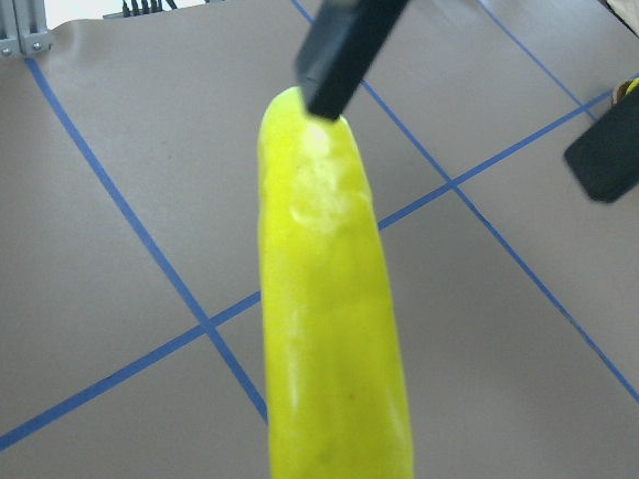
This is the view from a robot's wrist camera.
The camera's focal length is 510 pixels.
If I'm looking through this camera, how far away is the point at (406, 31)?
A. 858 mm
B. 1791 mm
A. 858 mm
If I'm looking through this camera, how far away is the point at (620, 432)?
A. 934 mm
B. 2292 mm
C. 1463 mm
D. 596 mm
D. 596 mm
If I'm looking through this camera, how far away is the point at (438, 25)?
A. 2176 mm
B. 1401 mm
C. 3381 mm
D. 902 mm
D. 902 mm
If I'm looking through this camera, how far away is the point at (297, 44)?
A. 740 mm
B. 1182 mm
A. 740 mm
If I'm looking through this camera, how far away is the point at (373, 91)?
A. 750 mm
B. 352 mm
A. 750 mm
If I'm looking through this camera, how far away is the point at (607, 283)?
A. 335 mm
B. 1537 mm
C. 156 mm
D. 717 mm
D. 717 mm
